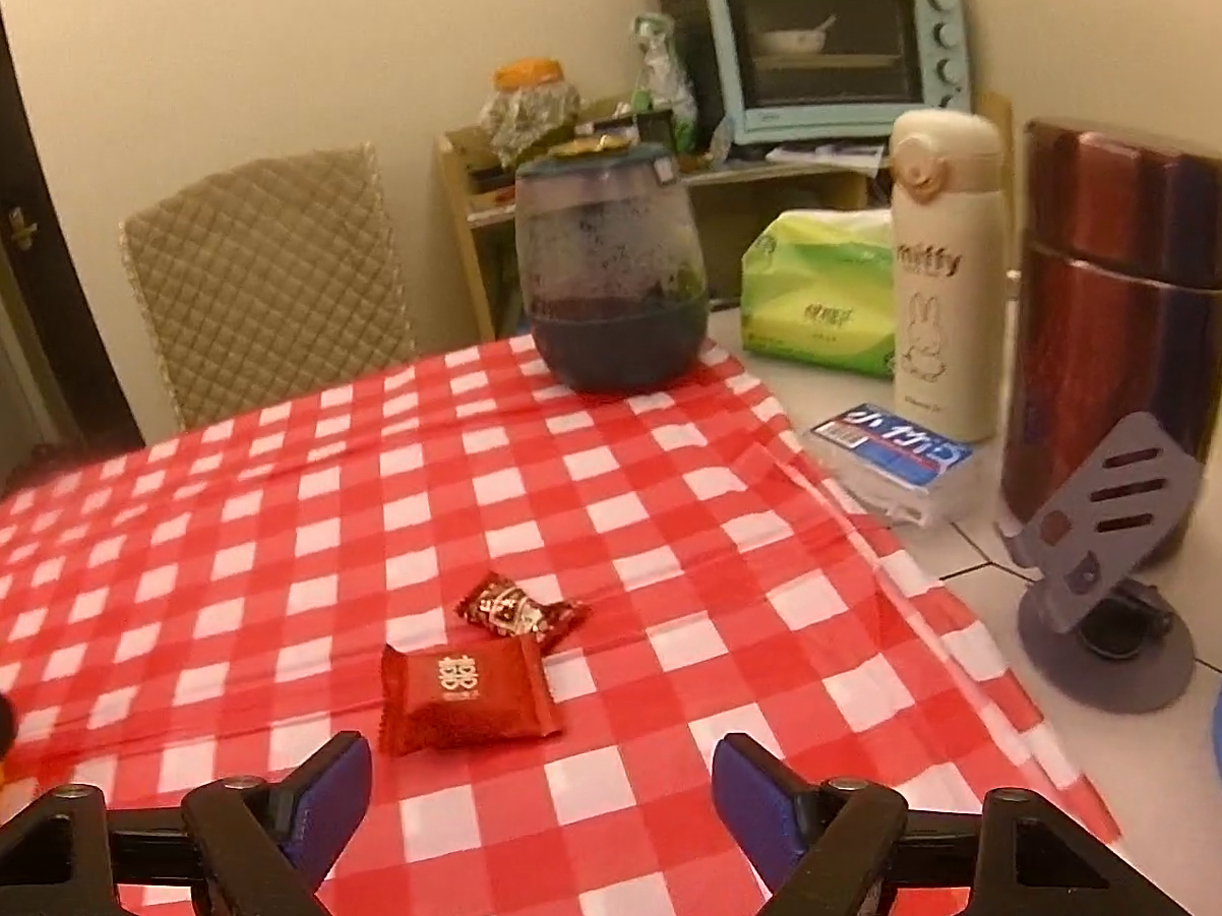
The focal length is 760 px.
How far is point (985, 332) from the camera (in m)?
0.351
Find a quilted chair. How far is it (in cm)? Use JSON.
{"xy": [270, 279], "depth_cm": 108.3}
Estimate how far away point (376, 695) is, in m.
0.317
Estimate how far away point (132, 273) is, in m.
1.017
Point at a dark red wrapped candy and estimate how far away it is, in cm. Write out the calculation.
Location: (520, 611)
Opposite edges: (468, 592), (571, 632)
Span in the image = √((571 − 468)² + (632 − 592)²) = 110 px
True span ≈ 5.0 cm
Distance = focal length × true span ÷ span in the image = 760 × 5.0 ÷ 110 = 34.5 cm
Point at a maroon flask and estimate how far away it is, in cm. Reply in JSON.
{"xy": [1119, 319], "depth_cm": 23.9}
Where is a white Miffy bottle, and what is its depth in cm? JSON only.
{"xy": [946, 268], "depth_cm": 33.6}
